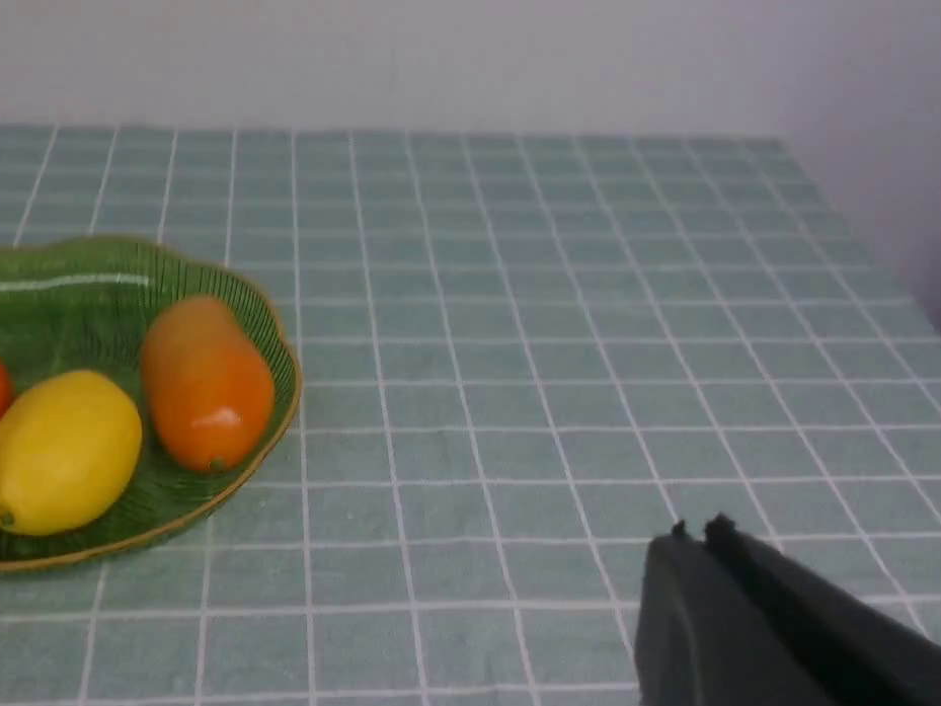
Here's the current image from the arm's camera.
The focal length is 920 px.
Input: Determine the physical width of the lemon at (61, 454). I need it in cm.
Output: 8.5 centimetres
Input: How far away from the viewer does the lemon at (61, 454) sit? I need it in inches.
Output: 16.5 inches
